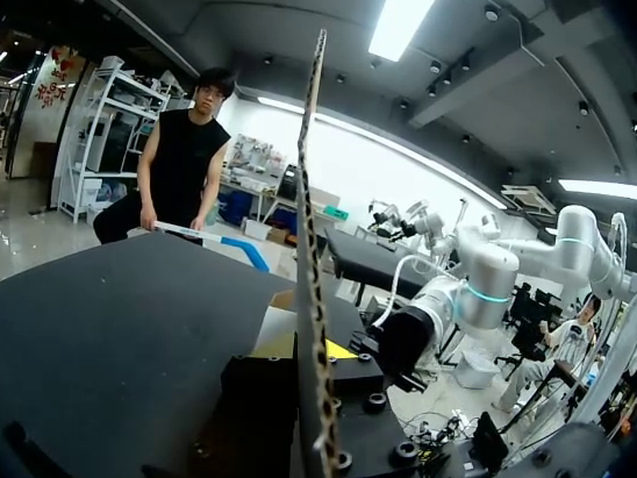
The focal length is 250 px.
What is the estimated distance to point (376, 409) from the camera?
60 millimetres

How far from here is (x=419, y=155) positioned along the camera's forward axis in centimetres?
471.2

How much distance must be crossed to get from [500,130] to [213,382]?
195.33 inches

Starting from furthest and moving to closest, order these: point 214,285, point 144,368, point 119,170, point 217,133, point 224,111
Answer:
1. point 224,111
2. point 119,170
3. point 217,133
4. point 214,285
5. point 144,368

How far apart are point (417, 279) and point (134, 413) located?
1.57m

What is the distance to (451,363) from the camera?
193.0cm

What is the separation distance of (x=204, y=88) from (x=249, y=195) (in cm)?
360.0

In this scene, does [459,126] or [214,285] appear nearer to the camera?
[214,285]

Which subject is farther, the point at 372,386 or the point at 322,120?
the point at 322,120

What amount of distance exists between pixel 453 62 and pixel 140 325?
142.74 inches

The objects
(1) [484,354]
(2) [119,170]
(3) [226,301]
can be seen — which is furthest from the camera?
(1) [484,354]

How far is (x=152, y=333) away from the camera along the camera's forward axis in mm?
280

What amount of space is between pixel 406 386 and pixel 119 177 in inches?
136.91

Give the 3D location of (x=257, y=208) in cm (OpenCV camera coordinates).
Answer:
(-115.9, -58.3, 456.4)

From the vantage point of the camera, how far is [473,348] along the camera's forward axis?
9.224 ft

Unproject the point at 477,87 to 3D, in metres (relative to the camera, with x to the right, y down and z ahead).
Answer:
(1.883, -1.770, 2.018)

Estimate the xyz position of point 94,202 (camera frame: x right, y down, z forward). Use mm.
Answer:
(-2542, -440, 1913)

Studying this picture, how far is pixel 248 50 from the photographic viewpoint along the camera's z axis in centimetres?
347.8

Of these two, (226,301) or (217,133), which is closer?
(226,301)

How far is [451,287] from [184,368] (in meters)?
0.49

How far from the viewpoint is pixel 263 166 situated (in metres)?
4.79

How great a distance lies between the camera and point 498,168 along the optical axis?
4.45 m

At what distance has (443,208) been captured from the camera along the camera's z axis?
507.1 centimetres
